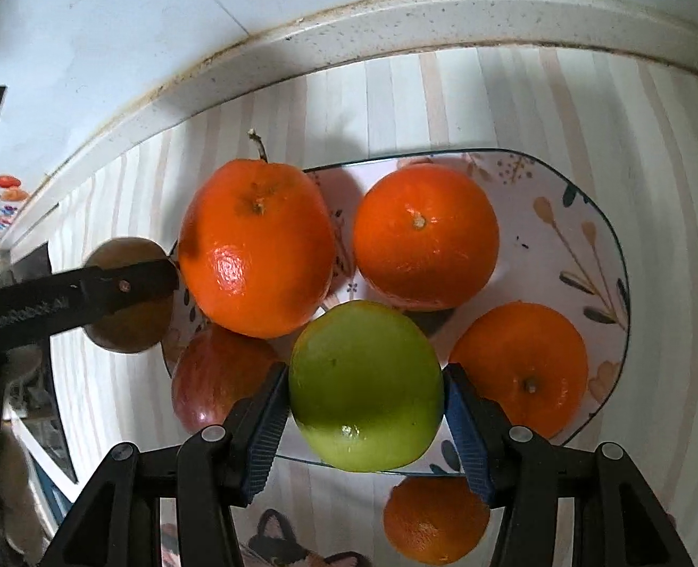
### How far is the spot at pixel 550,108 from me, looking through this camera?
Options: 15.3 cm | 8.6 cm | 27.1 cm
15.3 cm

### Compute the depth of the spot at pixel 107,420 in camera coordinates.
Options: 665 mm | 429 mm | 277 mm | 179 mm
277 mm

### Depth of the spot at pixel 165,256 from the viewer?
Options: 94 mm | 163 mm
163 mm

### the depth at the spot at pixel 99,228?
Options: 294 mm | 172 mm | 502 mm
294 mm

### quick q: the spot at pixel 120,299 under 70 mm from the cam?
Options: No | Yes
No

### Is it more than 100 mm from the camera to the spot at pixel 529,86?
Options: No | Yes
Yes

